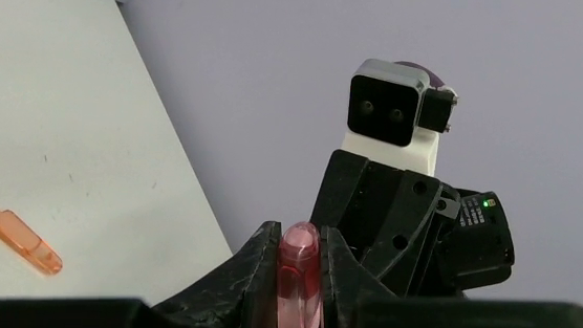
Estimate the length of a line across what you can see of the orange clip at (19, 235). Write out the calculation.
Real span: about 2.5 cm
Edges: (11, 246), (27, 226)
Span in the image = sqrt((27 - 11)^2 + (246 - 226)^2) = 26 px
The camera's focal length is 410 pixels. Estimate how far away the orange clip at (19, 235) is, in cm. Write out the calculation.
Distance from the camera = focal length * real span / span in the image = 410 * 2.5 / 26 = 39.4 cm
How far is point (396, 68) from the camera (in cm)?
23.8
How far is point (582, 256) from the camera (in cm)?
66.7
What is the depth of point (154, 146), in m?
0.703
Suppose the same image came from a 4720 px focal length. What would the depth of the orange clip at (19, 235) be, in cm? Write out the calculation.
Distance from the camera = focal length * real span / span in the image = 4720 * 2.5 / 26 = 453.8 cm
